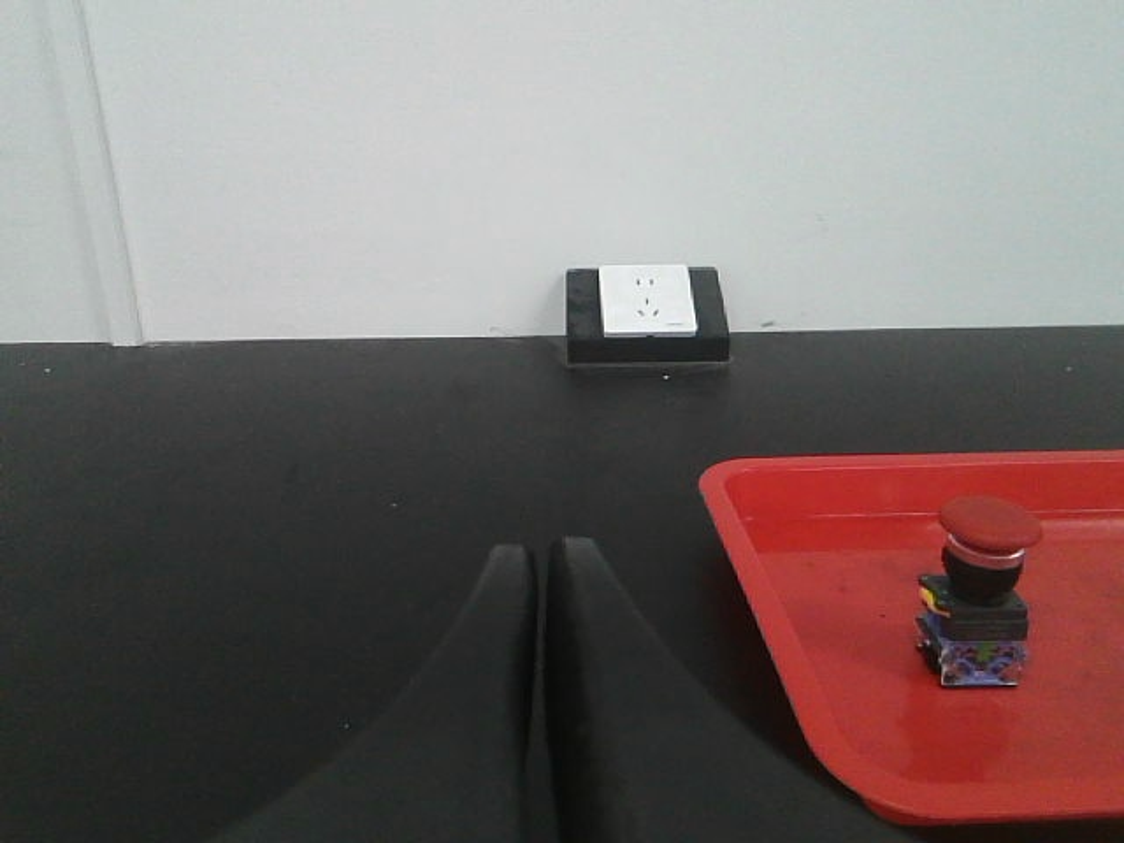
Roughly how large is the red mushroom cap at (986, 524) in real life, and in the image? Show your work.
Physical size: about 3.9 cm
Edges: (942, 524), (1040, 524)
Apparent size = 1040 - 942 = 98 px
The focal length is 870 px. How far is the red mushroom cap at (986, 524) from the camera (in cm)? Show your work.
Depth = focal length * physical size / apparent size = 870 * 3.9 / 98 = 34.6 cm
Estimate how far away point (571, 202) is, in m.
0.829
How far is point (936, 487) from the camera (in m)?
0.514
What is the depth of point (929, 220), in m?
0.839
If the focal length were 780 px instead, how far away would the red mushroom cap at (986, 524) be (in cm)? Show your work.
Depth = focal length * physical size / apparent size = 780 * 3.9 / 98 = 31.0 cm
